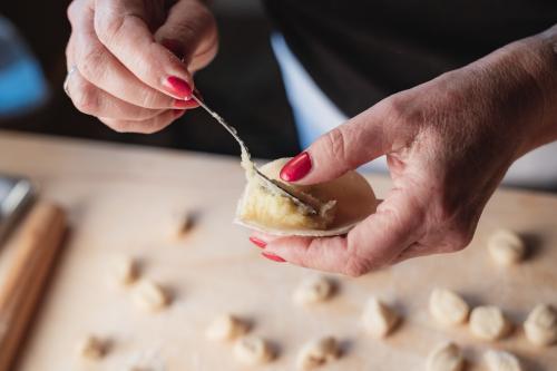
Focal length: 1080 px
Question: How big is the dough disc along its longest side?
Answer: 0.075 meters.

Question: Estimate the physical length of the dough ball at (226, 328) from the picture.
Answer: 0.025 meters.

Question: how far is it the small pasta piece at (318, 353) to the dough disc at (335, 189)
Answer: 0.109 meters.

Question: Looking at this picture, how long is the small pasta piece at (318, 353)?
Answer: 0.027 meters.

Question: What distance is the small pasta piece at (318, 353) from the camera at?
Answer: 0.631 meters.

